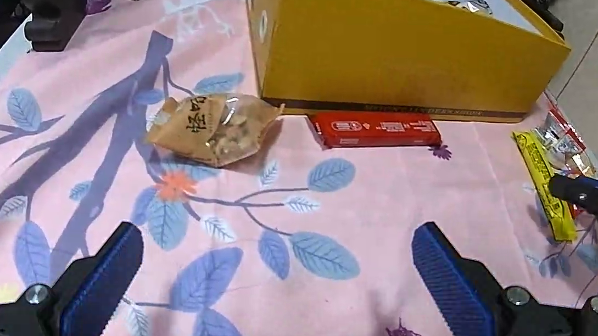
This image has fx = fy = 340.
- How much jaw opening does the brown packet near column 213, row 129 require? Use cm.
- about 4.9 cm
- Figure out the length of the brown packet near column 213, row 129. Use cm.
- about 7.7 cm
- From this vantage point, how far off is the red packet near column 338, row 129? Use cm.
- about 25.8 cm
